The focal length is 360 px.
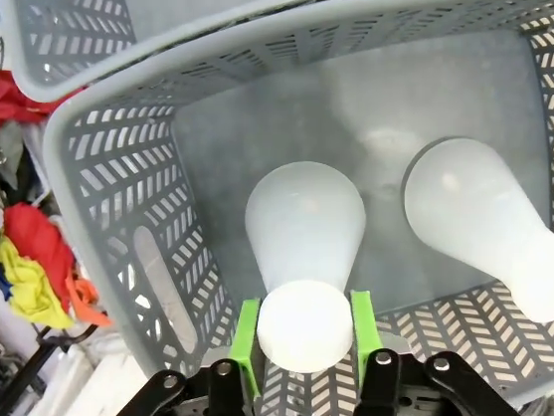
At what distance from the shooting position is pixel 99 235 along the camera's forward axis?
156 millimetres

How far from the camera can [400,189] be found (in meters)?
0.249

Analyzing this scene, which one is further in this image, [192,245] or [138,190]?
[192,245]

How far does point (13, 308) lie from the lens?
3.703ft

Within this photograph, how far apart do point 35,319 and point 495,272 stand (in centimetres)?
147.1

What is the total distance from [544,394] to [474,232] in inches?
4.57

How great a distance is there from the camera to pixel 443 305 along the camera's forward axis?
0.872ft

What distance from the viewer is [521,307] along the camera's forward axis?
12.5 cm

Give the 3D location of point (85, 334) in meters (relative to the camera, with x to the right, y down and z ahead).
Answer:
(-0.783, 0.511, 1.265)

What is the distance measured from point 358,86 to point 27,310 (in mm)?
1399

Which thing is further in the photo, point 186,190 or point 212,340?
point 186,190

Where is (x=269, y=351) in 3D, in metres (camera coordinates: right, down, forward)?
(-0.003, 0.054, 0.128)

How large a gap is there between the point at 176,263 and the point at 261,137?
10.2 centimetres

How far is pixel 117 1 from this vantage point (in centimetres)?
21.1

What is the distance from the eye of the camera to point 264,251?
19.1cm

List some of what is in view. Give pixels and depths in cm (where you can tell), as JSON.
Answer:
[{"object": "white translucent conical flask", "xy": [304, 229], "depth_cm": 18.4}, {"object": "grey mesh basket", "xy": [113, 204]}]

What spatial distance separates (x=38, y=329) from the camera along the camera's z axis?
130.1cm

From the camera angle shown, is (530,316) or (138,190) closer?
(530,316)
